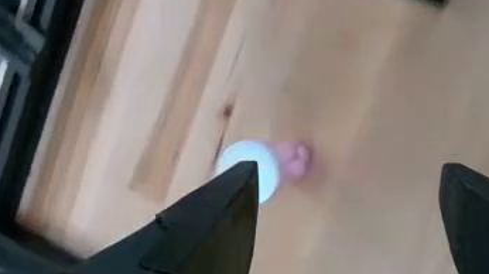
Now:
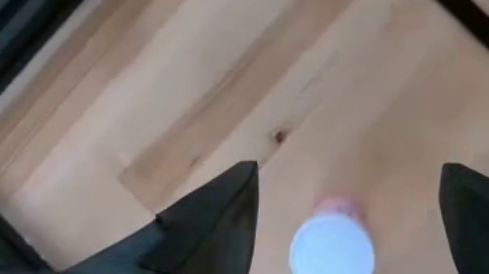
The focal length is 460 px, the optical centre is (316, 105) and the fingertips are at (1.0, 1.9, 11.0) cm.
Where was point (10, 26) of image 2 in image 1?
[16, 108]
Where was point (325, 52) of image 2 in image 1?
[237, 34]
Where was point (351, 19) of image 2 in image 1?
[245, 0]
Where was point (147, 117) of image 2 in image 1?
[132, 135]
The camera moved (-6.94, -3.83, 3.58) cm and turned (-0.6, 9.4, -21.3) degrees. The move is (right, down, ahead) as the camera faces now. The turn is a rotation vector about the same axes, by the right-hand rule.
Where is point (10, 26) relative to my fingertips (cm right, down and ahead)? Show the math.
Match in image 1: (16, 108)
Lens distortion: small
Corrected for the turn = (16, 108) rotated by (0.6, -9.4, 21.3) degrees = (-80, -36)
Disparity in x = -80 − 10 = -90 px
Pixels from centre = -80 − 316 = -396 px
Depth = (focal length × move right − pixels from centre × move ahead) ÷ disparity = (460 × (-6.94) − (-396) × 3.58) ÷ (-90) = (-3192.4 − (-1417.68)) ÷ (-90) = -1774.72 ÷ (-90) = 19.7 cm
Right of the camera ≈ -13.3 cm
Down from the camera ≈ -3.4 cm
Offset = (right, down, depth) − fingertips = (-13.3, -3.4, 19.7) − (1.0, 1.9, 11.0) = (-14.3, -5.3, 8.7) cm
Is that point where the fingertips would close? no
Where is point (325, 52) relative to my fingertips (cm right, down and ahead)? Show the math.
Match in image 1: (237, 34)
Lens distortion: small
Corrected for the turn = (237, 34) rotated by (0.6, -9.4, 21.3) degrees = (192, -13)
Disparity in x = 192 − 325 = -133 px
Pixels from centre = 192 − 316 = -124 px
Depth = (focal length × move right − pixels from centre × move ahead) ÷ disparity = (460 × (-6.94) − (-124) × 3.58) ÷ (-133) = (-3192.4 − (-443.92)) ÷ (-133) = -2748.48 ÷ (-133) = 20.7 cm
Right of the camera = (x − centre x) × depth ÷ focal length = (325 − 316) × 20.7 ÷ 460 = 0.4 cm
Down from the camera = (y − centre y) × depth ÷ focal length = (52 − 105) × 20.7 ÷ 460 = -2.4 cm
Offset = (right, down, depth) − fingertips = (0.4, -2.4, 20.7) − (1.0, 1.9, 11.0) = (-0.6, -4.3, 9.7) cm
Is that point where the fingertips would close? no
